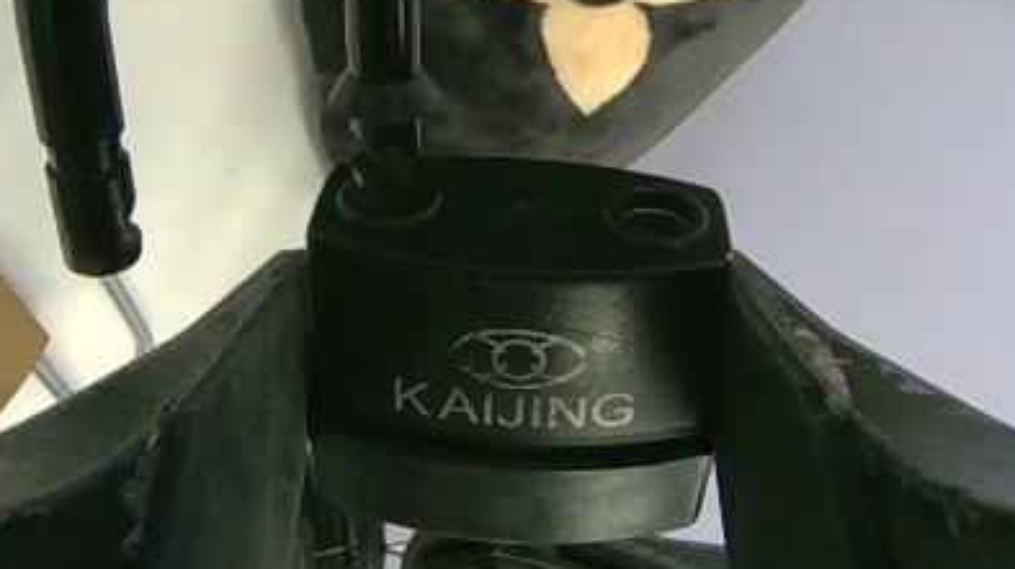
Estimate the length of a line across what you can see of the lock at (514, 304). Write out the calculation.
Real size ≈ 5.2 cm
Endpoints: (500, 540), (524, 160)
Size in pixels = √((524 - 500)² + (540 - 160)²) = 381 px
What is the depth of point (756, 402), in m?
0.109
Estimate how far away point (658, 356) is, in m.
0.129
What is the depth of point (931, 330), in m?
0.692
